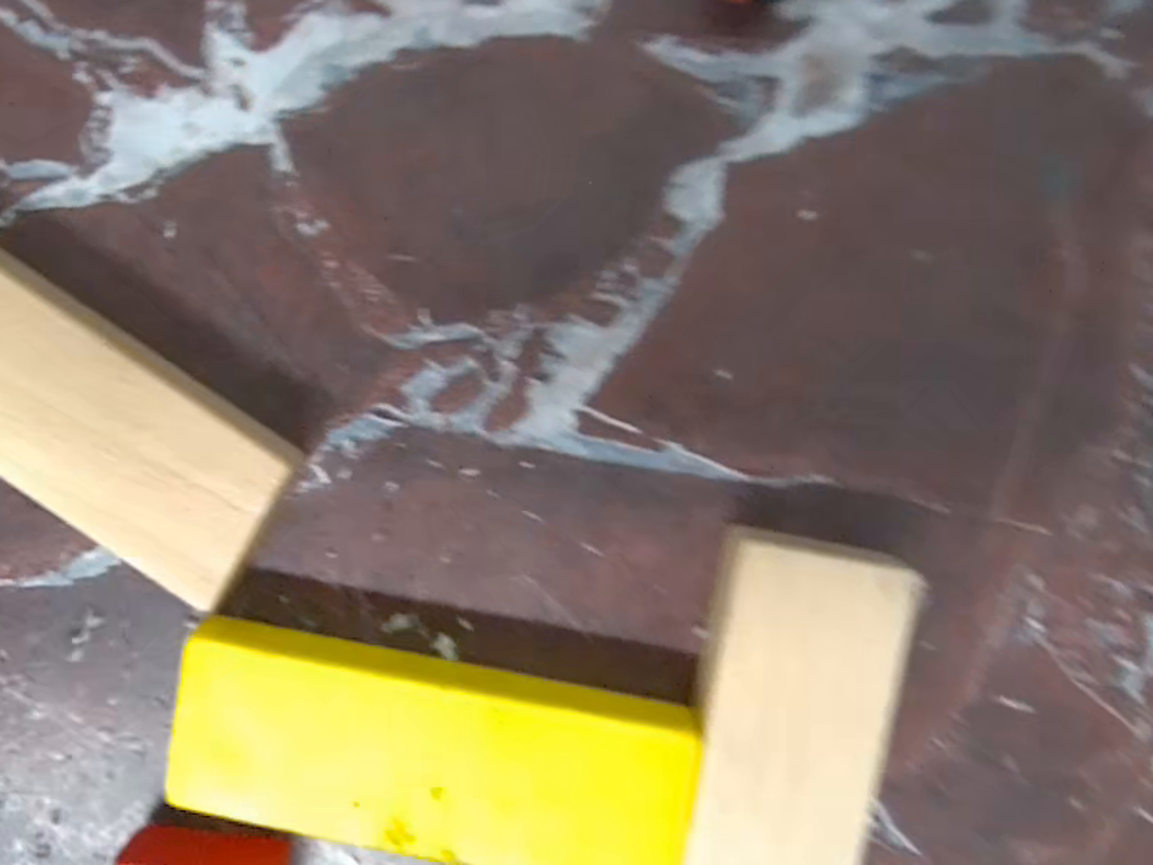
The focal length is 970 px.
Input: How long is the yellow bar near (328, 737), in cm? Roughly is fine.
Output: 9
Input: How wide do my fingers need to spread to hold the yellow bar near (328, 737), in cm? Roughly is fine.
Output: 3
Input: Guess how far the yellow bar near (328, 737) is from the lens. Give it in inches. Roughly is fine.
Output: 7
